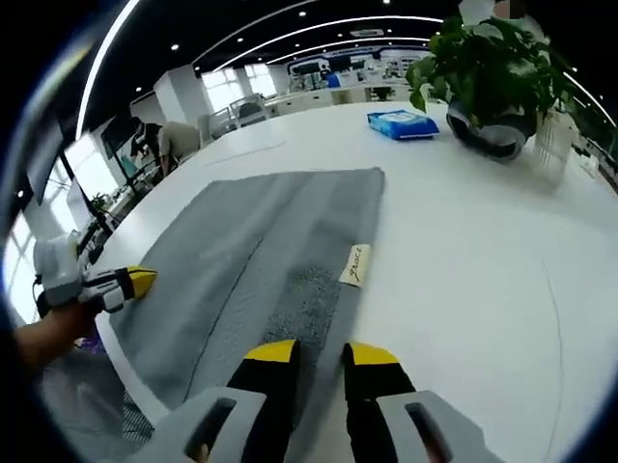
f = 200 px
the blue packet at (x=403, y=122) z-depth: 32.9 centimetres
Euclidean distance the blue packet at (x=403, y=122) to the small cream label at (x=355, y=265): 34.0 centimetres
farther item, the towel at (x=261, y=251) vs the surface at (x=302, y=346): the towel at (x=261, y=251)
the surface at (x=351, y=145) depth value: 37.4 centimetres
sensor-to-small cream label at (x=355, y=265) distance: 16.5 centimetres
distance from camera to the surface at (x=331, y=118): 62.2 centimetres
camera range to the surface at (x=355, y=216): 21.0 centimetres
